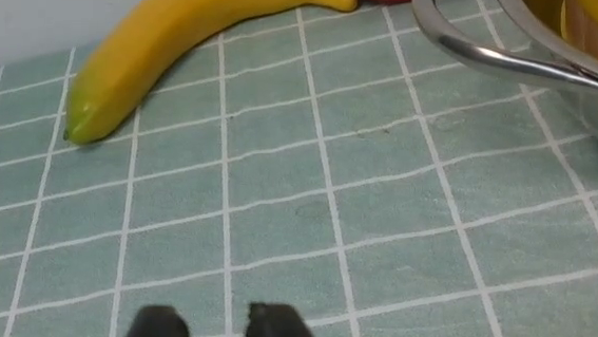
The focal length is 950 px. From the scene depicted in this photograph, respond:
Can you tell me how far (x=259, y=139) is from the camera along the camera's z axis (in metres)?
0.450

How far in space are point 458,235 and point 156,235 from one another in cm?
12.6

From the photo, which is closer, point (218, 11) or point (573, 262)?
point (573, 262)

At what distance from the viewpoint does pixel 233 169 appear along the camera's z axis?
0.435 metres

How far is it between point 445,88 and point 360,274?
127 mm

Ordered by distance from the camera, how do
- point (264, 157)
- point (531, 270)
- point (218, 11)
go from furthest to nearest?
point (218, 11)
point (264, 157)
point (531, 270)

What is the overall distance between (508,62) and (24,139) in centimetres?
27.1

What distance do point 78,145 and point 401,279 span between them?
19.8 cm

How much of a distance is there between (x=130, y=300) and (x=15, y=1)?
25.5cm

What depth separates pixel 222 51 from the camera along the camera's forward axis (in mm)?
527

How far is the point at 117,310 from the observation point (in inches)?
14.65

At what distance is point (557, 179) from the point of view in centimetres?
38.9

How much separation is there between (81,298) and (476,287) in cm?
15.4

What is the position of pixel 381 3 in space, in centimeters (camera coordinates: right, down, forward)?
(4.5, -9.1, 53.4)

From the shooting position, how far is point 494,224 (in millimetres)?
375

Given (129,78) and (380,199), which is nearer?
(380,199)

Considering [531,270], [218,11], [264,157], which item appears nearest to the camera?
[531,270]

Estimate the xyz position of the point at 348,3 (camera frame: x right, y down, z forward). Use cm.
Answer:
(2.7, -9.1, 53.2)

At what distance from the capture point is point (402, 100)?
1.491 feet

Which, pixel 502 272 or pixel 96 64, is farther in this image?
pixel 96 64

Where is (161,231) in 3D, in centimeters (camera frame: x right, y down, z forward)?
(-5.9, 2.7, 40.7)

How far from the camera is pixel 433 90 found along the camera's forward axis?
456 millimetres

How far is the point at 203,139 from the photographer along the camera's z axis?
45.9cm
